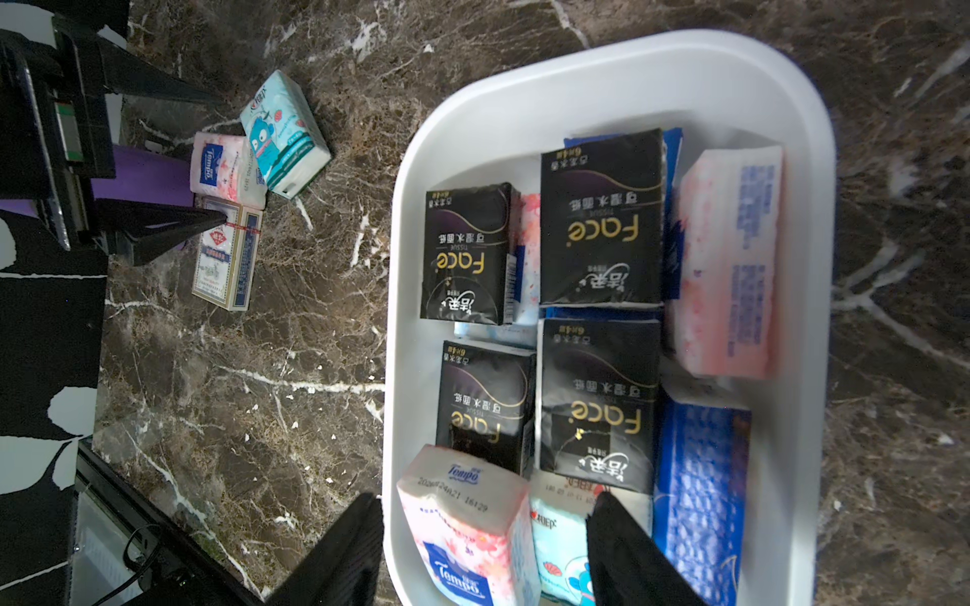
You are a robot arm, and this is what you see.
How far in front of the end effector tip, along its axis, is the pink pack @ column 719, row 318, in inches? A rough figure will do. Around 2 in forward.
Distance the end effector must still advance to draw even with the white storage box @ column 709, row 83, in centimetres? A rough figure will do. 8 cm forward.
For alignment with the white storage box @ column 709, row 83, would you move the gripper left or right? I'd say right.
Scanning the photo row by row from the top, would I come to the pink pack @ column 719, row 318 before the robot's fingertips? Yes.
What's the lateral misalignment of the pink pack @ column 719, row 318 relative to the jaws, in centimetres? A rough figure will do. It comes to 8 cm to the right.
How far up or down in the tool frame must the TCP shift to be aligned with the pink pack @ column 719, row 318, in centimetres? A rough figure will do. It's 3 cm up.
